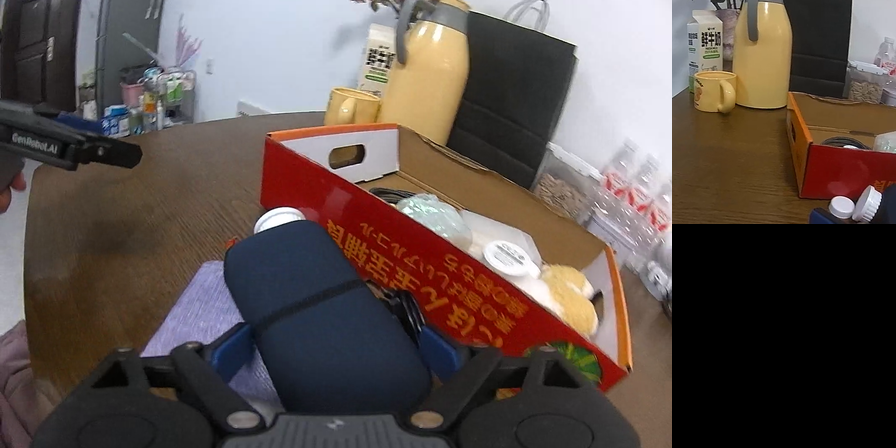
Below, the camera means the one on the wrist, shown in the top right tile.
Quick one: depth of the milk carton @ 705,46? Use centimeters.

61.0cm

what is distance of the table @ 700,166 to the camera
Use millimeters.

319mm

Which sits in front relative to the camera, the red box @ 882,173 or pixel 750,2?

the red box @ 882,173

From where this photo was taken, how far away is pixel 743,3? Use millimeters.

558mm

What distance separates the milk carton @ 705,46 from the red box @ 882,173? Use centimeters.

52.2cm

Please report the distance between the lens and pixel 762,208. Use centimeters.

25.7cm

